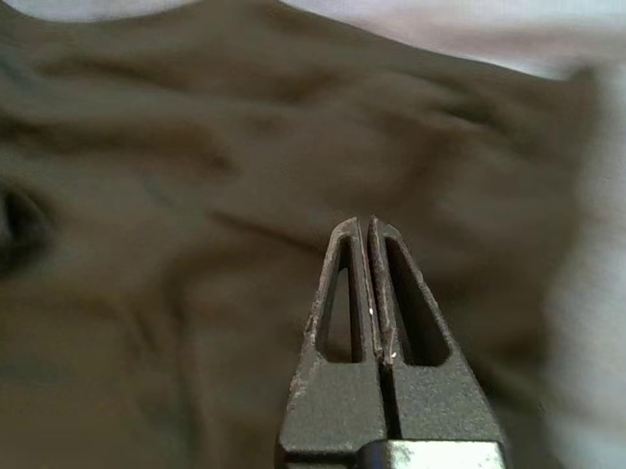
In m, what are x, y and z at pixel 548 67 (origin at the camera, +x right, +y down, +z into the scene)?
(0.095, -0.067, 0.164)

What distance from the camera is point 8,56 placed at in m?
0.240

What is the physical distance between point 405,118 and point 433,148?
0.015 m

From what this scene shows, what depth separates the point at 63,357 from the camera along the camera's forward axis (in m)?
0.191

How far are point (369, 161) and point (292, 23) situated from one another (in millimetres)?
93

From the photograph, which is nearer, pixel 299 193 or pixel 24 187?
pixel 299 193

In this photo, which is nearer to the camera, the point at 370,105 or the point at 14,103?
the point at 370,105

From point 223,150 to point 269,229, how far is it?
0.043m

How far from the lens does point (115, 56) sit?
213mm

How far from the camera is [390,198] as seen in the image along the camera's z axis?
15.1 cm

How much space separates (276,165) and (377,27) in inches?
3.35

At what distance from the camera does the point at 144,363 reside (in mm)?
181

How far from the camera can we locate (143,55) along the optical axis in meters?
0.207

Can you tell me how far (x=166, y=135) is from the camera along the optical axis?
190 millimetres

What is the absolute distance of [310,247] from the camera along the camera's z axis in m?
0.159

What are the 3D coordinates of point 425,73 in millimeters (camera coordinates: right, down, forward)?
(44, -63, 162)

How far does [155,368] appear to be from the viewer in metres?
0.178

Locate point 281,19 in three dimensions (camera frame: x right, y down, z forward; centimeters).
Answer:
(-1.5, -10.4, 20.3)

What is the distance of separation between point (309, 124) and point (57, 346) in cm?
15.1

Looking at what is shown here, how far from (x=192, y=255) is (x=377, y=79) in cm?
10.3
